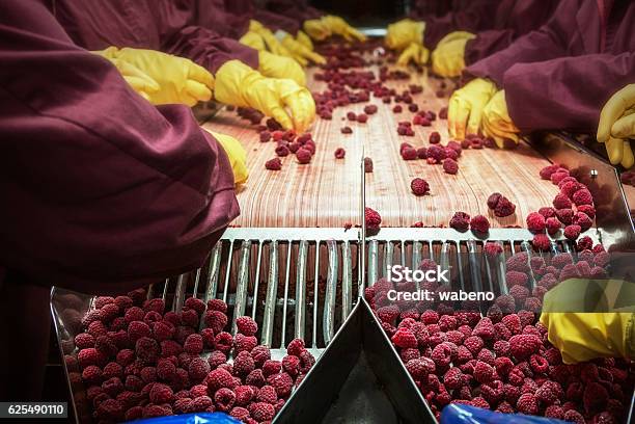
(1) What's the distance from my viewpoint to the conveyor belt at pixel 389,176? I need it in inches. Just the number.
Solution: 47.3
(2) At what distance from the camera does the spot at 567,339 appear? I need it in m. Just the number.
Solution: 0.904
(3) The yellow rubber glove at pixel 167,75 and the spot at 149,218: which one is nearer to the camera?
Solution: spot at 149,218
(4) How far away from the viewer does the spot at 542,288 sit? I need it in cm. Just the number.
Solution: 94.2
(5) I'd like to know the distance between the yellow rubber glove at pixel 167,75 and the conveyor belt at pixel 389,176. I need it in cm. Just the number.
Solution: 39.5
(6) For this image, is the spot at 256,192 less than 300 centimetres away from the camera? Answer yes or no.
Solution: Yes.
